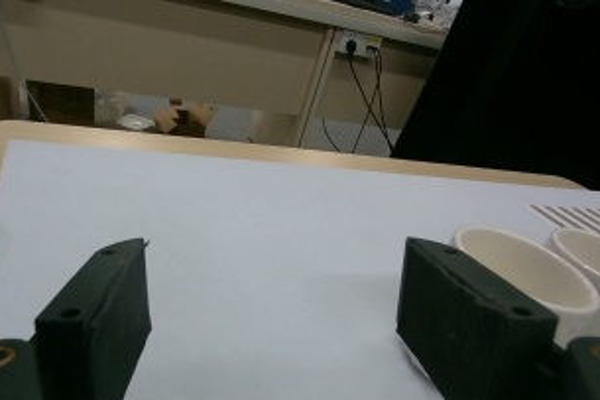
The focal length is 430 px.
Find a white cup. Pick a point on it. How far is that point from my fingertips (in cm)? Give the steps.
Where the fingertips would meet: pixel (277, 264), depth ≈ 11.4 cm
White cup: pixel (518, 259), depth ≈ 21.9 cm
Ahead = object depth - fingertip depth = 21.9 - 11.4 = 10.5 cm
Right of the fingertips ≈ 13.4 cm
Down from the fingertips ≈ 0.4 cm
Straight-line distance = sqrt(ahead^2 + right^2 + down^2) = sqrt(10.5^2 + 13.4^2 + 0.4^2) = 17.0 cm
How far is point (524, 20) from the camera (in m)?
1.17
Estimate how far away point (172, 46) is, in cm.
146.4
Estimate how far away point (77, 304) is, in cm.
7.2
